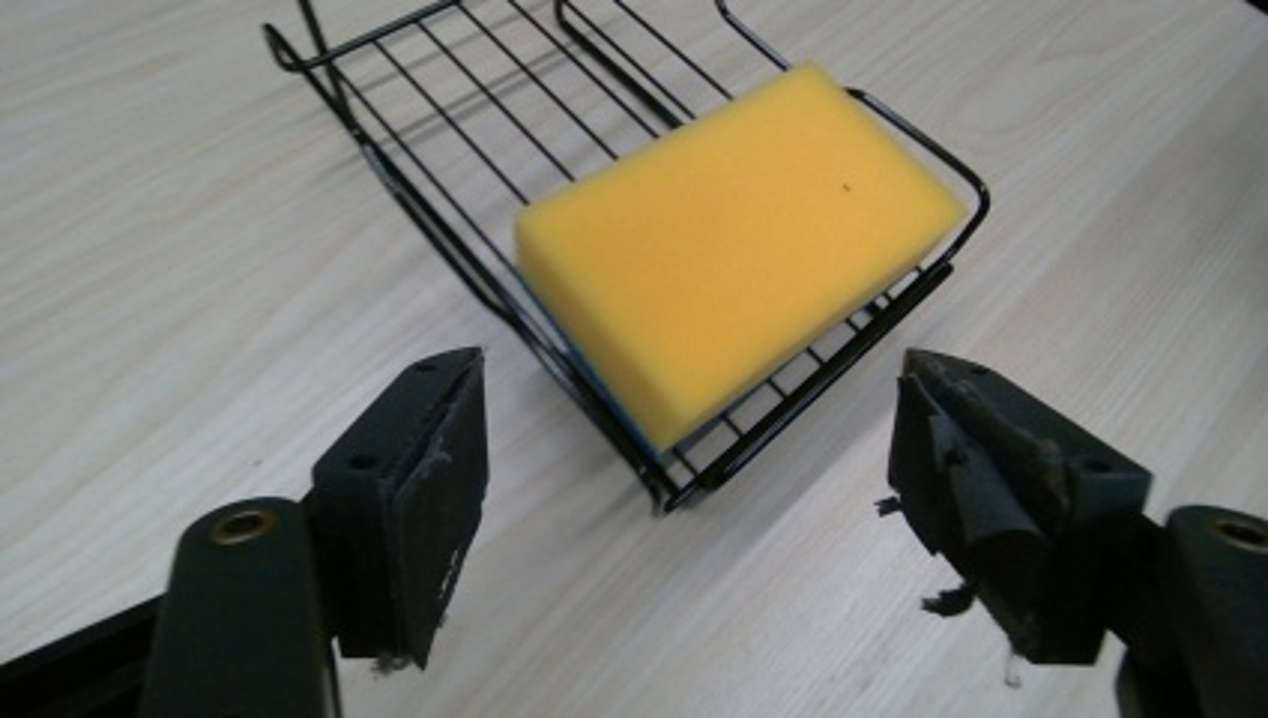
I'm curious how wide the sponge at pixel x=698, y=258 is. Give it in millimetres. 69
